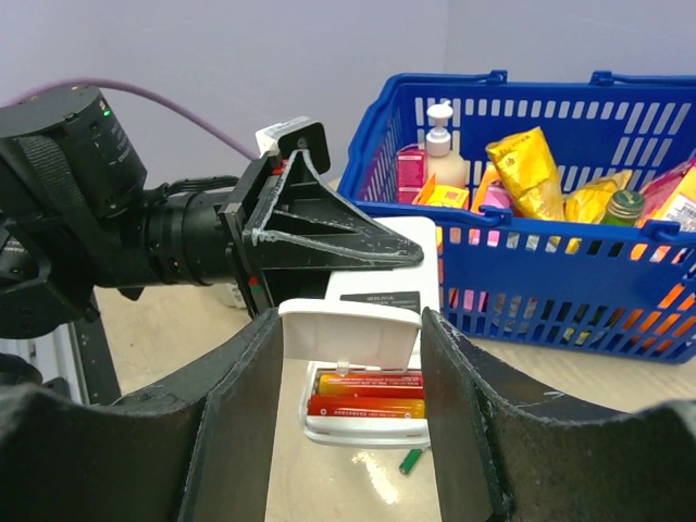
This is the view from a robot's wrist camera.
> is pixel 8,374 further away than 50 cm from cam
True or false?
False.
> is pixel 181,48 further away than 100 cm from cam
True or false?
False.
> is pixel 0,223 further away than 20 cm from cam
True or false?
True.
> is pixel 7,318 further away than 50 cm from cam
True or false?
False.
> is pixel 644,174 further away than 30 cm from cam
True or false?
True.
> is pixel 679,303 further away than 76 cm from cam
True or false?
False.
